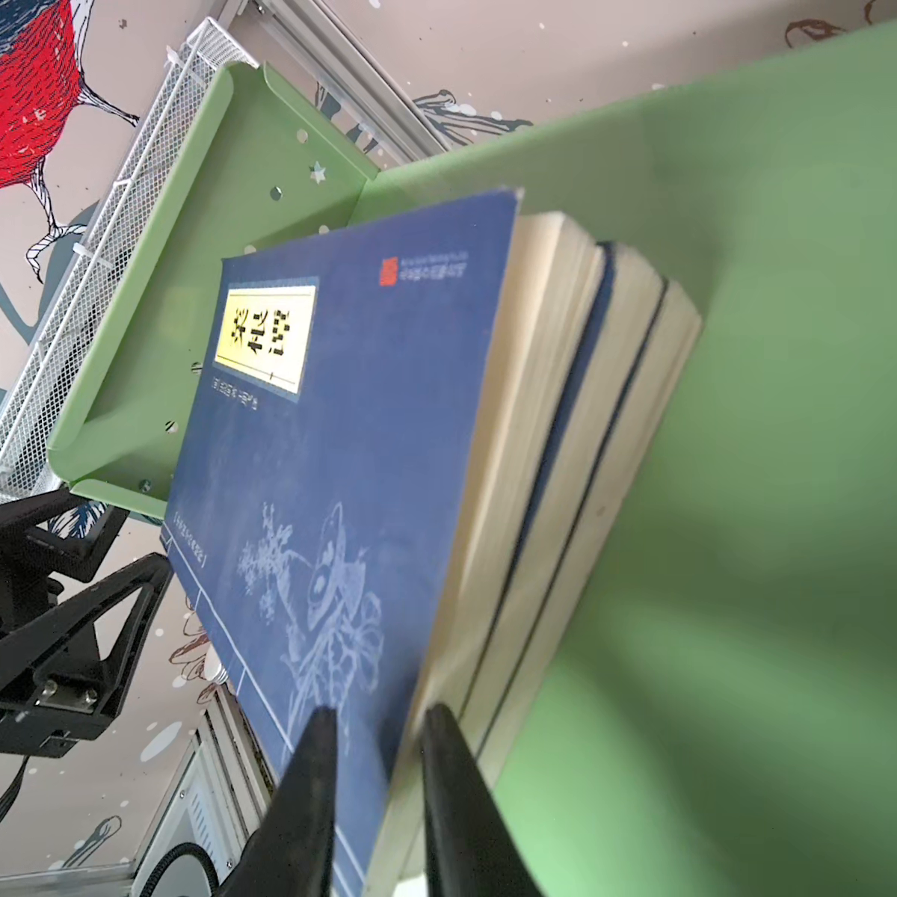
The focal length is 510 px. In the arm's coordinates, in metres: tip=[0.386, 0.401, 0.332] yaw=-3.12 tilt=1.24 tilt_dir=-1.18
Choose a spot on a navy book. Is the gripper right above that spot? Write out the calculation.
Navy book: at (314, 499)
Going straight down, the gripper lands at: (382, 729)
Offset right in the image: about -0.018 m
Offset up in the image: about 0.050 m
Image right, in the arm's axes = (cos(yaw), sin(yaw)) = (cos(-3.12), sin(-3.12)) = (-1.000, -0.022)
Image up, in the arm's axes = (-sin(yaw), cos(yaw)) = (0.022, -1.000)
Move = offset right * image right + offset up * image up = -0.018 * (-1.000, -0.022) + 0.050 * (0.022, -1.000) = (0.019, -0.050) m
Target = tip + move = (0.386, 0.401) + (0.019, -0.050) = (0.405, 0.351) m
Distance to move = sqrt(0.019^2 + (-0.050)^2) = 0.053 m
Lined up (within 0.02 m)? 0.053 >= 0.02, so no
